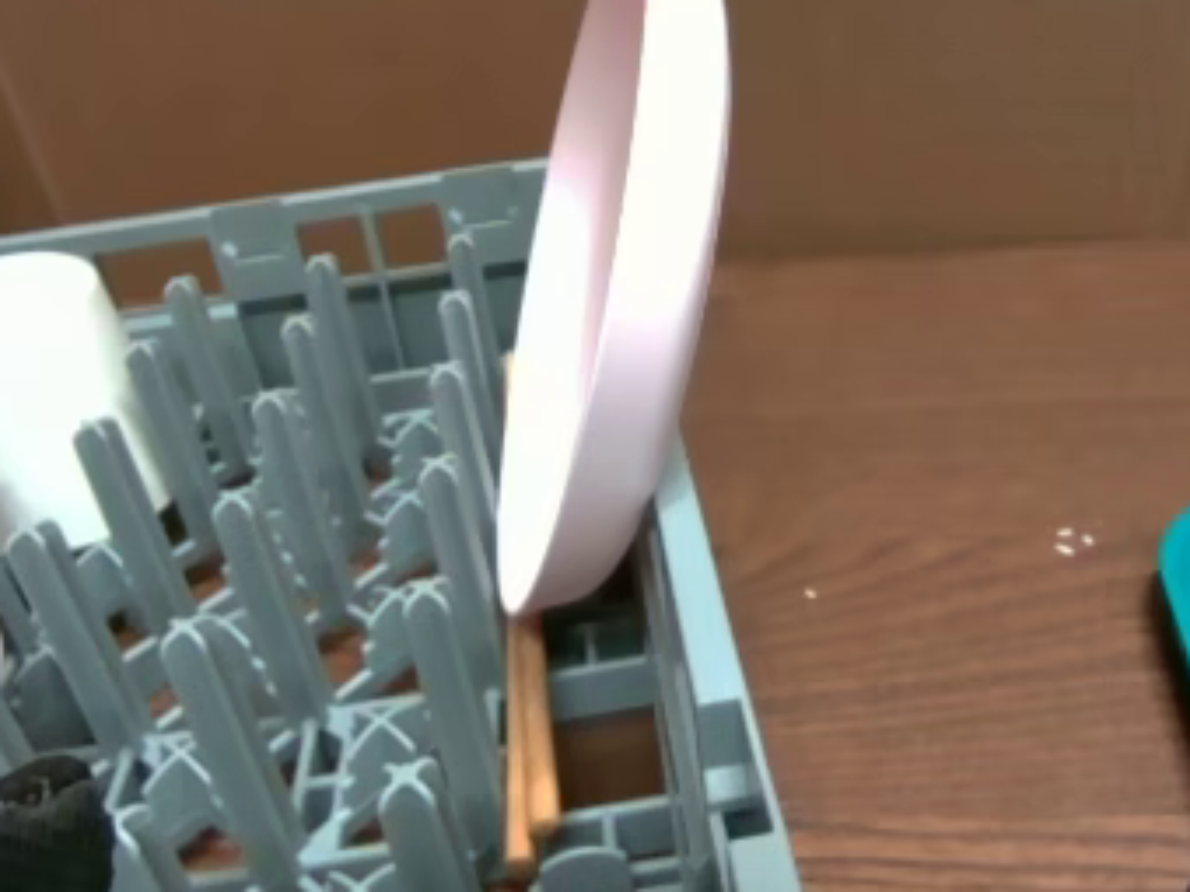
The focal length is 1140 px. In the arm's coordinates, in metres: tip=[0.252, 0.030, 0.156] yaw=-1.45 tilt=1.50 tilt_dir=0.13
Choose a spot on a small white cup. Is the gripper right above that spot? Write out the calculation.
Small white cup: pixel (12, 323)
Where the gripper would land: below the picture
Offset right in the picture ≈ -0.210 m
Offset up in the picture ≈ 0.256 m
Picture right, in the arm's axes = (cos(yaw), sin(yaw)) = (cos(-1.45), sin(-1.45)) = (0.121, -0.993)
Picture up, in the arm's axes = (-sin(yaw), cos(yaw)) = (0.993, 0.121)
Move = offset right * picture right + offset up * picture up = -0.210 * (0.121, -0.993) + 0.256 * (0.993, 0.121) = (0.229, 0.240) m
Target = tip + move = (0.252, 0.030) + (0.229, 0.240) = (0.481, 0.270) m
Length of the move = sqrt(0.229^2 + 0.240^2) = 0.332 m
Lined up (within 0.02 m)? 0.332 >= 0.02, so no
